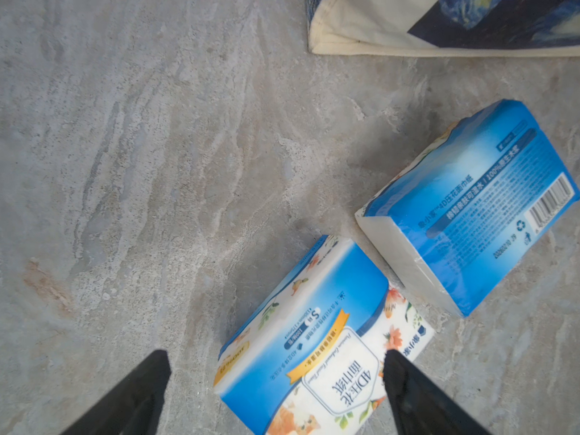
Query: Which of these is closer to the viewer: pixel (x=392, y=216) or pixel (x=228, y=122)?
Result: pixel (x=392, y=216)
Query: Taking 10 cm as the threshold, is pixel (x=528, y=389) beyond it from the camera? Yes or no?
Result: yes
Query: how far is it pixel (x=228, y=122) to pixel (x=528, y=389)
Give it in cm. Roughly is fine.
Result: 38
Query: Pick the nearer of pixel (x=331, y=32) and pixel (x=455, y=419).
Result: pixel (x=455, y=419)
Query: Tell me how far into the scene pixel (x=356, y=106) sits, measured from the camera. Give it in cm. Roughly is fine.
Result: 24
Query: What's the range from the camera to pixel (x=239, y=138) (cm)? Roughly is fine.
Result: 22
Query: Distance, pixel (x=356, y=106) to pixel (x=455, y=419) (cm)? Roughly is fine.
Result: 23
